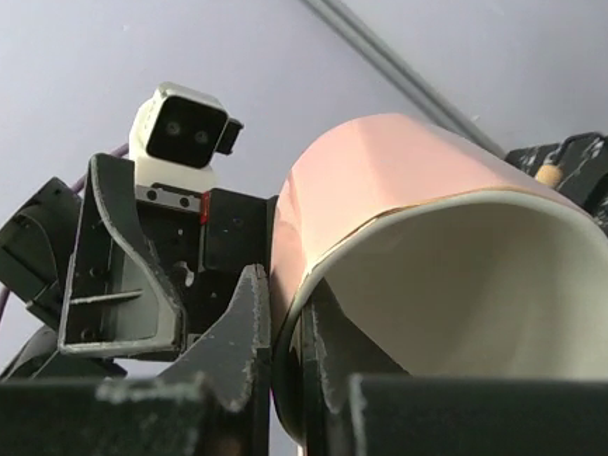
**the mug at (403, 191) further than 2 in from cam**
yes

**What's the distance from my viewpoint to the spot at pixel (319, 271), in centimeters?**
11.2

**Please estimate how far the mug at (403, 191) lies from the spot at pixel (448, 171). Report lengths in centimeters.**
1.4

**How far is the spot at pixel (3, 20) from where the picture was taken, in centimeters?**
67.5

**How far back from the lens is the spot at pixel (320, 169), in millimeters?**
155

